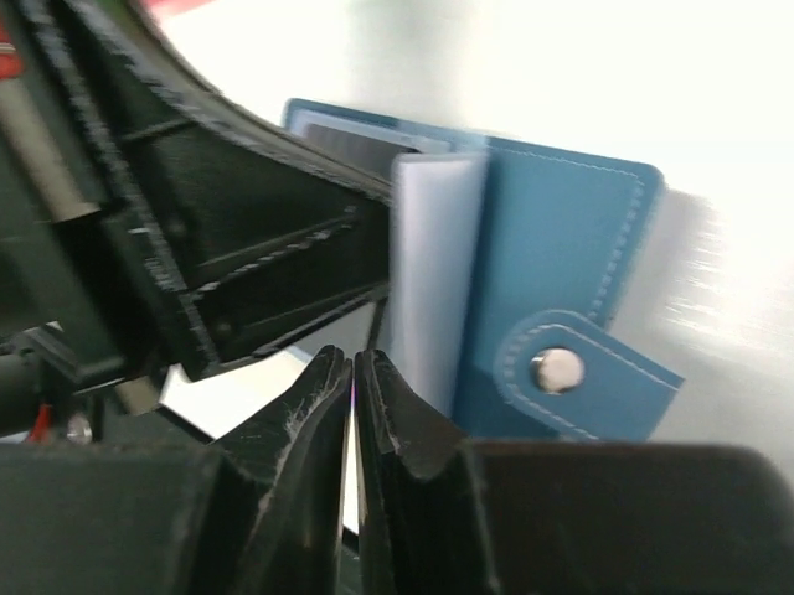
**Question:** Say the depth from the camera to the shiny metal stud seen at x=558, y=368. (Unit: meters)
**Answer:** 0.13 m

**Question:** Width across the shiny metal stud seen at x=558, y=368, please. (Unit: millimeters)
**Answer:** 12 mm

